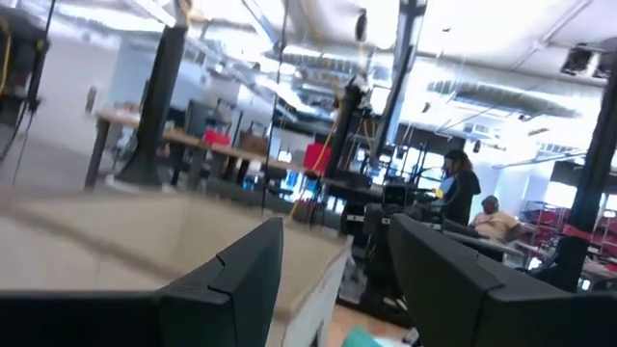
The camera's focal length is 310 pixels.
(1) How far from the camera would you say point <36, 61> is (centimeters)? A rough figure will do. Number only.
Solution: 247
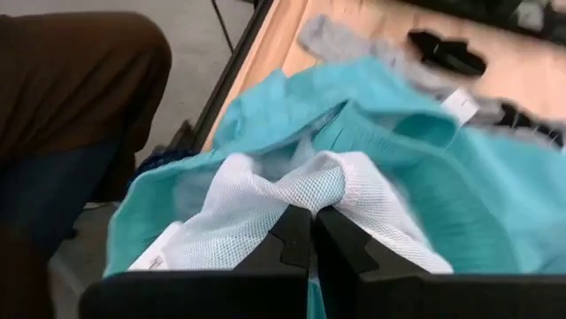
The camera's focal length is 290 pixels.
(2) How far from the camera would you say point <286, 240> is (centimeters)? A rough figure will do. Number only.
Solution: 7
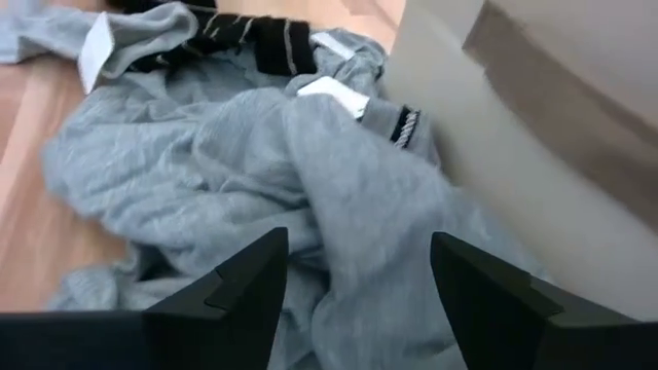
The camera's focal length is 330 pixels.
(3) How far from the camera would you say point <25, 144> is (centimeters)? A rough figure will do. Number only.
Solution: 21
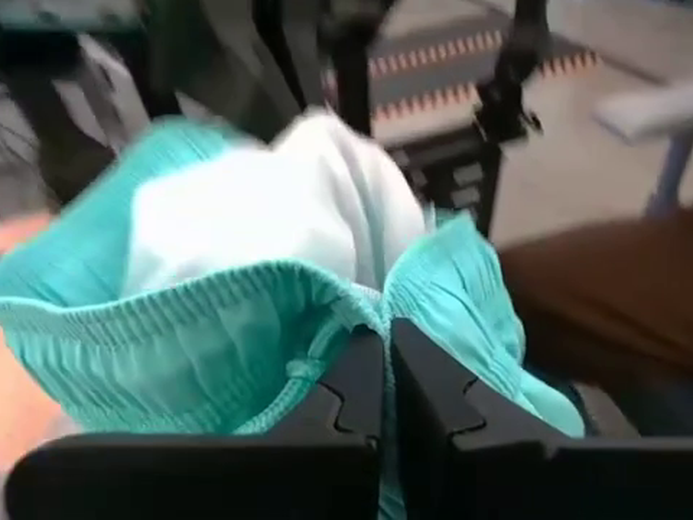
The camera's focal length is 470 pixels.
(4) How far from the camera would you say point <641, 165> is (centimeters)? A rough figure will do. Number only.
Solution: 216
